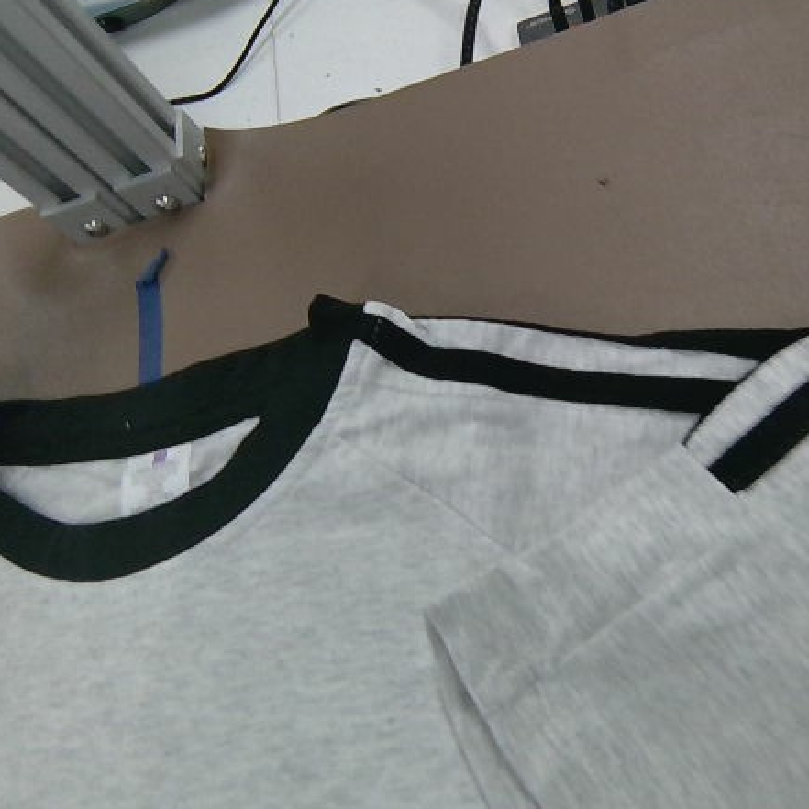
The real-world width of the small white label seen at (156, 477) is close to 2.7 cm.
The z-distance from the camera to the small white label seen at (156, 477) is 30.2 cm.
